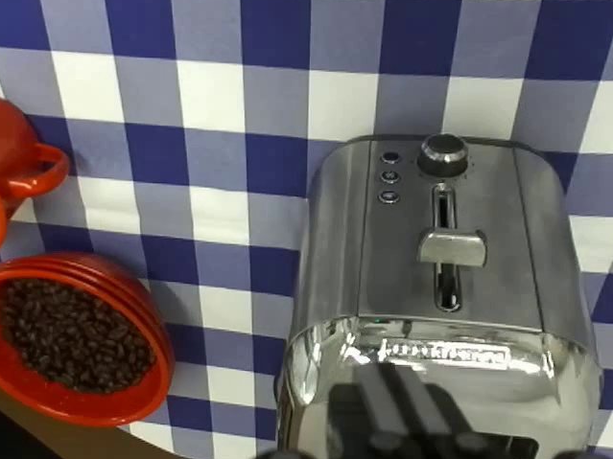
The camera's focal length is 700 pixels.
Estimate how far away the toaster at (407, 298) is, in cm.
32.8
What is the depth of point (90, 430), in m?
1.075
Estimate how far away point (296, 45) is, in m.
0.407
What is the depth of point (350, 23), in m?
0.393
